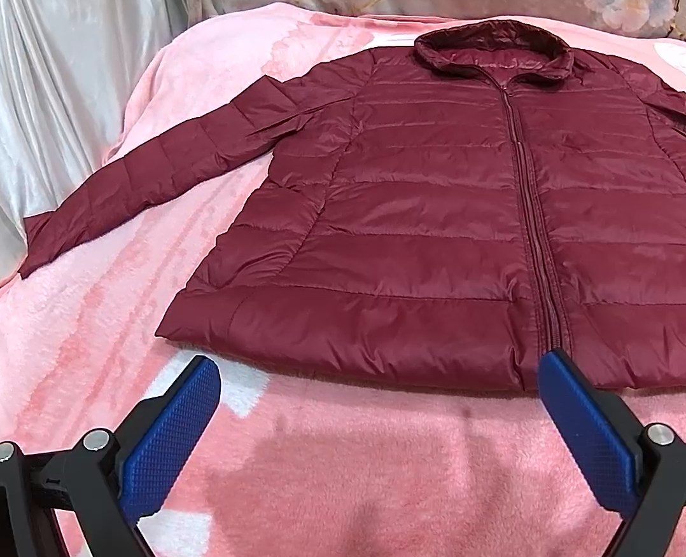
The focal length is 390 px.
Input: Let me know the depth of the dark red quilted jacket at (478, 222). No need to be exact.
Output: About 28 cm
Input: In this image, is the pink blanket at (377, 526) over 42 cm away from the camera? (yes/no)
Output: No
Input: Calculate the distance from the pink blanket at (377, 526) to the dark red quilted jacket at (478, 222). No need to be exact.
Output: About 22 cm
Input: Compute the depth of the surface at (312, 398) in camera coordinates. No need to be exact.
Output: About 24 cm
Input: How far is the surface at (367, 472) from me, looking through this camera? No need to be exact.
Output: About 20 cm
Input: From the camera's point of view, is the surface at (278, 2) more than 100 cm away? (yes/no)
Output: No
